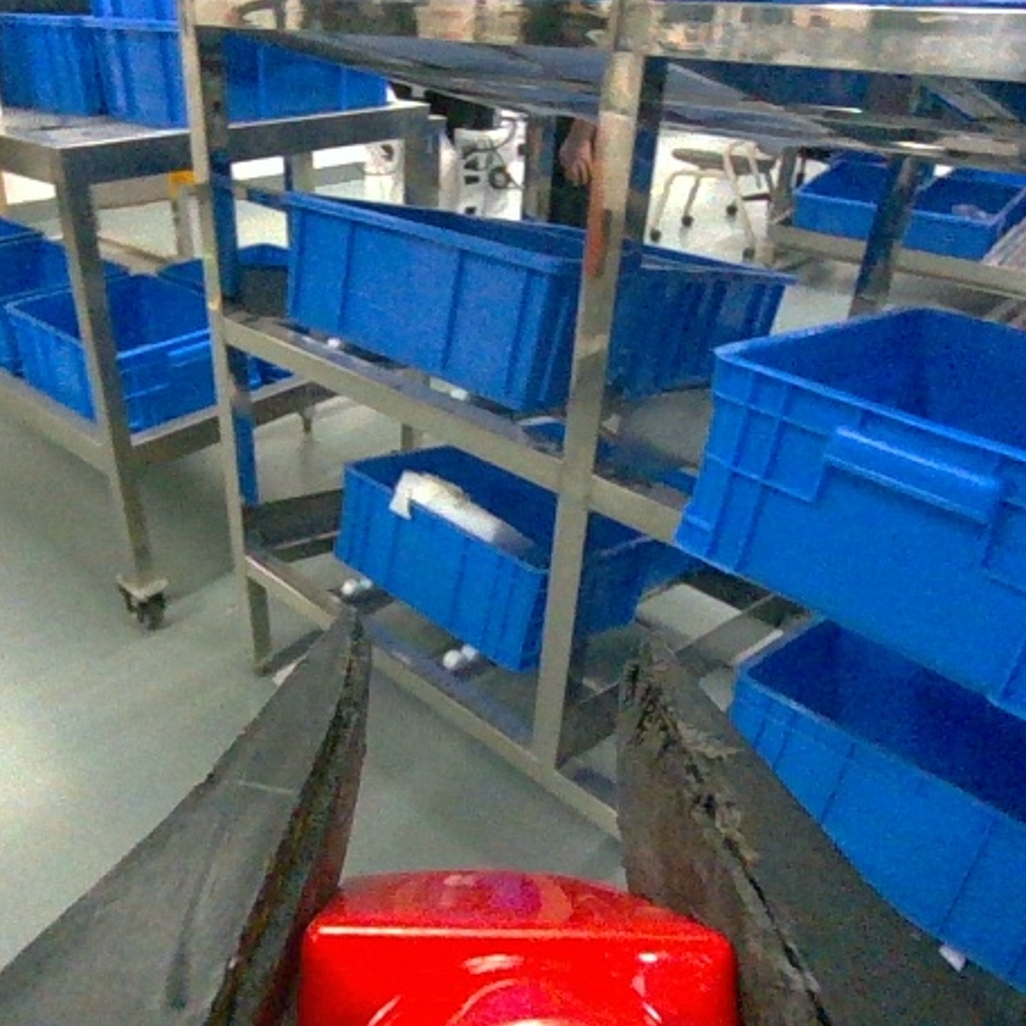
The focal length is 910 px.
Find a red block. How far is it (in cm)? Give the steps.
Location: (518, 959)
Edge pixels: (300, 952), (732, 952)
Span in the image = 732 − 300 = 432 px
Physical span ≈ 3.3 cm
Distance = focal length × physical span ÷ span in the image = 910 × 3.3 ÷ 432 = 7.0 cm
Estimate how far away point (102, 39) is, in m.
1.625
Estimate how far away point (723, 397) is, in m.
0.663
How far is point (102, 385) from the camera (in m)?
1.485
